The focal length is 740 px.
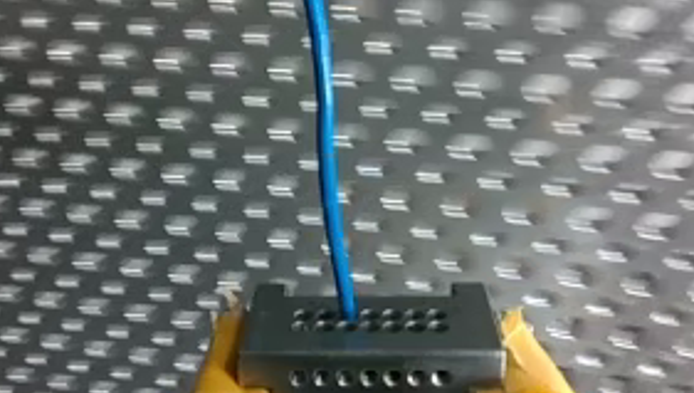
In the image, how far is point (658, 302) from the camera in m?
0.237

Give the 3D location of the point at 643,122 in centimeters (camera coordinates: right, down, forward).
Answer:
(8.7, -2.2, 21.8)

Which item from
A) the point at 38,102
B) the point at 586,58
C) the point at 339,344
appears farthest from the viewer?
the point at 38,102

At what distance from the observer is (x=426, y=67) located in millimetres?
228

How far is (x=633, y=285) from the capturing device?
23.8 centimetres

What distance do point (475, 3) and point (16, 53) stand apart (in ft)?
0.521

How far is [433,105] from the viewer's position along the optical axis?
232mm

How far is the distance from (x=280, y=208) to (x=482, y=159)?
0.072 meters

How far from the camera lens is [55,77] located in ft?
0.866

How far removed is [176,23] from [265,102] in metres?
0.038

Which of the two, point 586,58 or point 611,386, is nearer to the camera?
point 586,58

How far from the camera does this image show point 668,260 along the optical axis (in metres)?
0.231

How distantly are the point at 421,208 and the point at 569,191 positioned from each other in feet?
0.155

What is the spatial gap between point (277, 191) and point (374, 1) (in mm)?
73

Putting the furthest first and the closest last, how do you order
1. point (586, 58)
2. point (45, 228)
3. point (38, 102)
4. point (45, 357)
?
point (45, 357), point (45, 228), point (38, 102), point (586, 58)

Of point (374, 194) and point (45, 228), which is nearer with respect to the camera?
point (374, 194)

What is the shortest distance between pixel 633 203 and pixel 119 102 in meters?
0.173

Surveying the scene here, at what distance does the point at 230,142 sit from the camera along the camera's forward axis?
255 millimetres

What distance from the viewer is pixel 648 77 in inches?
8.41

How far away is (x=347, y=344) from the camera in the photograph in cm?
11.5

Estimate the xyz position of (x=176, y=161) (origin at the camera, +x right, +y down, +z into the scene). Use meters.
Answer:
(-0.060, -0.012, 0.263)

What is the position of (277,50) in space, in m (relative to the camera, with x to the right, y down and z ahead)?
(-0.022, -0.046, 0.239)

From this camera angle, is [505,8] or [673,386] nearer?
[505,8]
